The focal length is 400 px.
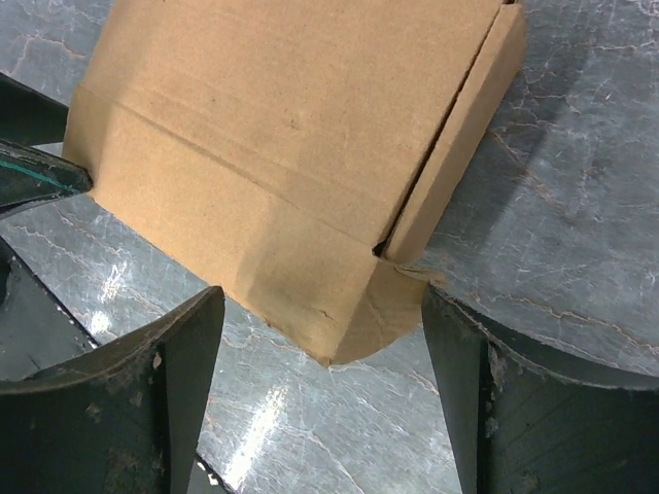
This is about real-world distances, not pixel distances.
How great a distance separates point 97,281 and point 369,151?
0.26 m

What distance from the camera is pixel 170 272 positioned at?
0.867 feet

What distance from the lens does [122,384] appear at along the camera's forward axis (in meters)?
0.08

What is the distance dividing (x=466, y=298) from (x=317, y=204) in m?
0.09

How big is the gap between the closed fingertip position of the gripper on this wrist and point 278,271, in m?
0.02

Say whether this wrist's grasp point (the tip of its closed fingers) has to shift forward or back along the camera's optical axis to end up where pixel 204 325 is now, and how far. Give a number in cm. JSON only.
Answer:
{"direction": "back", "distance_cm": 2.3}

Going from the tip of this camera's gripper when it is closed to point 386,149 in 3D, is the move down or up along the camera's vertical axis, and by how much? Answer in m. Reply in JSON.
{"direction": "up", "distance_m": 0.050}

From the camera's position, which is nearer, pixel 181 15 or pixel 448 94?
pixel 448 94

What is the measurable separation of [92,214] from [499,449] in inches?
12.17

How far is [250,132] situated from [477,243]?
10.6cm

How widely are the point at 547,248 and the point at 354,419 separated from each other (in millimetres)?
126

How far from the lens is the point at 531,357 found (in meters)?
0.08

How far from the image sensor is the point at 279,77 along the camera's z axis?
15.1 cm

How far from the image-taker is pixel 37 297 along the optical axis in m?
0.34

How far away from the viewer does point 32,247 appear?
0.34m

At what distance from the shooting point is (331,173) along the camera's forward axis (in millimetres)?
140

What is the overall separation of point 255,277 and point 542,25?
152 mm

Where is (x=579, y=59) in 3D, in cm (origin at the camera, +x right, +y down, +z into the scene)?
(9.8, -7.3, 15.5)

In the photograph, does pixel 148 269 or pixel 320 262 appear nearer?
pixel 320 262

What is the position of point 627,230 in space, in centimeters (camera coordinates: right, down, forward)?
(11.4, -0.7, 15.1)

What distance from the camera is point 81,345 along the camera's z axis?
0.31 metres

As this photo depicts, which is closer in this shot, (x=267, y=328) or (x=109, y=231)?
(x=267, y=328)

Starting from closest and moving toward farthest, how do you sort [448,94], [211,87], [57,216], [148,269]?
[448,94] < [211,87] < [148,269] < [57,216]

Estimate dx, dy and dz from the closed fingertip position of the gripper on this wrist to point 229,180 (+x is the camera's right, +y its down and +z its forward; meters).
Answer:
(-0.037, -0.045, 0.009)

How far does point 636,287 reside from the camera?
0.496 feet

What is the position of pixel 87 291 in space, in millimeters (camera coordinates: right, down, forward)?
(-186, 34, 308)

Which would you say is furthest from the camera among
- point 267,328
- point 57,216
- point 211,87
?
point 57,216
